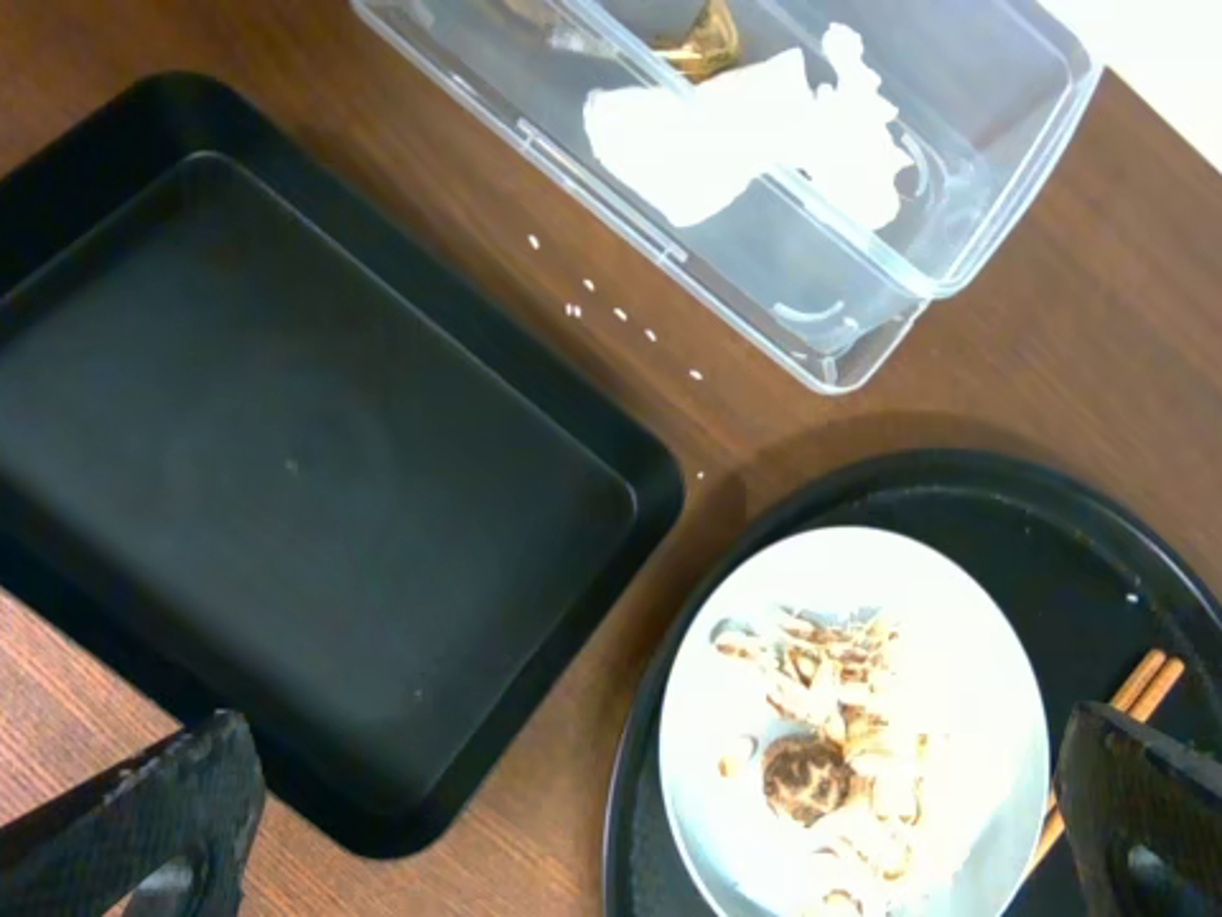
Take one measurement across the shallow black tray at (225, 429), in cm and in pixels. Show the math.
Real size: about 19.5 cm
Opposite edges: (83, 643), (395, 230)
Apparent size = sqrt((395 - 83)^2 + (643 - 230)^2) = 518 px
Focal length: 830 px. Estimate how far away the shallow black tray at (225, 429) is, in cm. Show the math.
Depth = focal length * real size / apparent size = 830 * 19.5 / 518 = 31.2 cm
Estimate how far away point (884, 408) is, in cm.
42.5
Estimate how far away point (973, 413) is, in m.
0.440
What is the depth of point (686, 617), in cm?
34.6
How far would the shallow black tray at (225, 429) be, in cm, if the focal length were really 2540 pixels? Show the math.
Depth = focal length * real size / apparent size = 2540 * 19.5 / 518 = 95.6 cm
